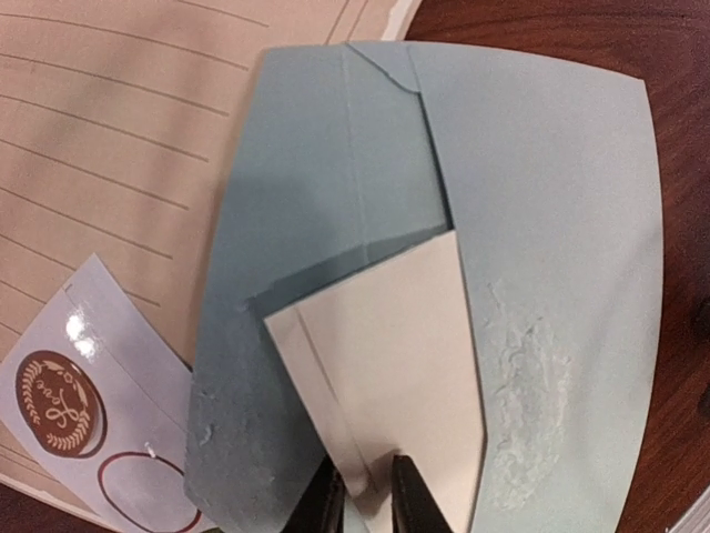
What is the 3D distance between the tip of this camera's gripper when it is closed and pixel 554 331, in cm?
6.7

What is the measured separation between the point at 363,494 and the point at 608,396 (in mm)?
93

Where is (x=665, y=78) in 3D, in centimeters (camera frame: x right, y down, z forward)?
(12.2, -8.1, 10.3)

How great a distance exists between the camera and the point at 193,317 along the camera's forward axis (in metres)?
0.083

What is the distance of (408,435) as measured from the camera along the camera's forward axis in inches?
3.71

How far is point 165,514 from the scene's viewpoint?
86 mm

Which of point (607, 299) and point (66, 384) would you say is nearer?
point (66, 384)

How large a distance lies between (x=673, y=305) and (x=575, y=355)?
61mm

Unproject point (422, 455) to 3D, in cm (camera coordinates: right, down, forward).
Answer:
(1.6, 5.0, 9.7)

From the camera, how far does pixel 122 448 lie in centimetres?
8.1

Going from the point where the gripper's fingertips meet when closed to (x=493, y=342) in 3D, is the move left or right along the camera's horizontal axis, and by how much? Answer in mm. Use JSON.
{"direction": "right", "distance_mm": 34}

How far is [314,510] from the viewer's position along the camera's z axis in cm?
6.5

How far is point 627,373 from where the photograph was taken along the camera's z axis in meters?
0.113

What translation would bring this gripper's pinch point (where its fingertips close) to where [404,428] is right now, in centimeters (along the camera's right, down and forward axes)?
(0.9, -1.3, 0.0)

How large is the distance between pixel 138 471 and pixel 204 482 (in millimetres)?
20

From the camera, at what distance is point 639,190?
0.104 metres

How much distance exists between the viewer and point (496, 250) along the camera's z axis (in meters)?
0.094

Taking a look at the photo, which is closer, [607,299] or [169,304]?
[169,304]

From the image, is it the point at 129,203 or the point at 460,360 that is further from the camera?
the point at 460,360

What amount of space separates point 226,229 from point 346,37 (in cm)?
5.5

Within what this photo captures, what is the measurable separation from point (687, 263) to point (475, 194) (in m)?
0.109

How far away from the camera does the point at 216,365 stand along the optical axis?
84 millimetres

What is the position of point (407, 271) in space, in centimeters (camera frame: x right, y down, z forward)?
(1.0, -0.2, 8.9)

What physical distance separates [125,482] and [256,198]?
89mm

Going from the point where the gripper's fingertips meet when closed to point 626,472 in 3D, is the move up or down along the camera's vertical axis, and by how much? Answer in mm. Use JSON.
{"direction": "down", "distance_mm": 33}
